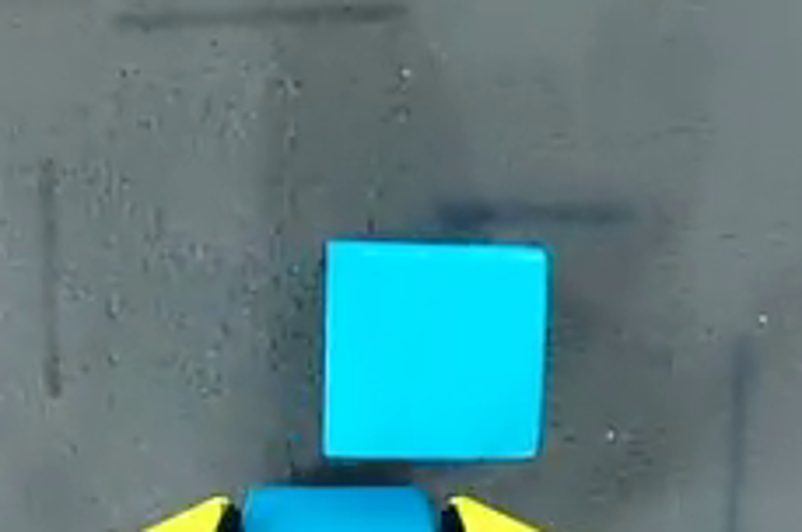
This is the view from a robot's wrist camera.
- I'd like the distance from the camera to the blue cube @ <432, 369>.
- 9.9cm
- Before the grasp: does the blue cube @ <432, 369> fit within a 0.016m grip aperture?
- No
